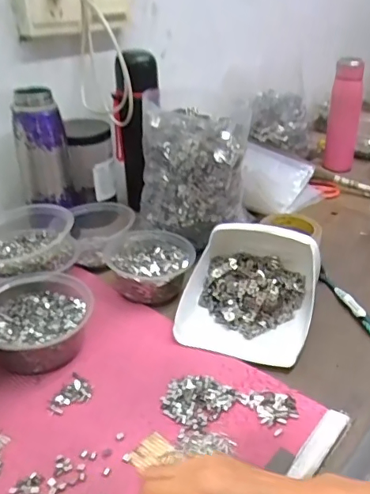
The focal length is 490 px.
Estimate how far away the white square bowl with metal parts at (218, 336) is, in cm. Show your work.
Edges: (267, 224), (233, 357)
True size ≈ 16.6 cm
Size in the image = √((267 − 233)² + (357 − 224)²) = 137 px
Distance from the camera = focal length × true size ÷ size in the image = 490 × 16.6 ÷ 137 = 59.4 cm
